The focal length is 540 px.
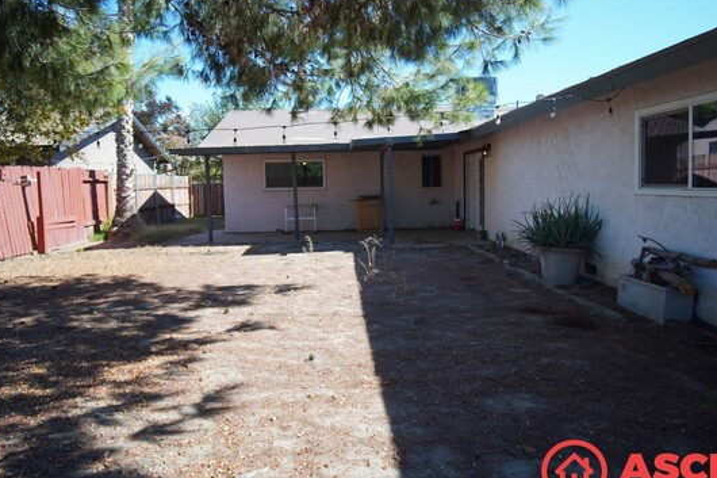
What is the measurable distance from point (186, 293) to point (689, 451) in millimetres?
6485

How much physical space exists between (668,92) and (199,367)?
5530 millimetres

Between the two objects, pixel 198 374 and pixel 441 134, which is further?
pixel 441 134

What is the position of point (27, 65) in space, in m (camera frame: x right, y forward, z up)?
(-3.59, 5.94, 1.89)

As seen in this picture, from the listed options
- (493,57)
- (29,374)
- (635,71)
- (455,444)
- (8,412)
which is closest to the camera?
(455,444)

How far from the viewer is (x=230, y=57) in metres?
6.69

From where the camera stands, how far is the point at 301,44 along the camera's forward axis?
21.5 ft

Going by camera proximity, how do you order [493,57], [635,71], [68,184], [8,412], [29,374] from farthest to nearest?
1. [68,184]
2. [493,57]
3. [635,71]
4. [29,374]
5. [8,412]

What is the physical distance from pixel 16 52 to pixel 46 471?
14.3 ft

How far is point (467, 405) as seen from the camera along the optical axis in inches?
144

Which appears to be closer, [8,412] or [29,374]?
[8,412]

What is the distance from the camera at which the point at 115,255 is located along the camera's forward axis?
1207 cm

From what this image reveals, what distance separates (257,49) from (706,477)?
6118 mm

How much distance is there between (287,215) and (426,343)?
37.3ft

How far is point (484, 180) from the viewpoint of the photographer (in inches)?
530

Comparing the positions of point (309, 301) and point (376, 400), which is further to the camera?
point (309, 301)

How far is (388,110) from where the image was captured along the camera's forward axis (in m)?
8.08

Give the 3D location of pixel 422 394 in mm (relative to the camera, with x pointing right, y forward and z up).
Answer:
(461, 3862, -1108)

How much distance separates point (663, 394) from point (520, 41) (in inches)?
164

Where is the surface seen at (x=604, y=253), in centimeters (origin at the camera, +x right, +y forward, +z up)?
(340, 732, -21)

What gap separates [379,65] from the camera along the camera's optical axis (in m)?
7.19

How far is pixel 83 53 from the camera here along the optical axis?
653 cm

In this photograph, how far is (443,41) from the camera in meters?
5.82
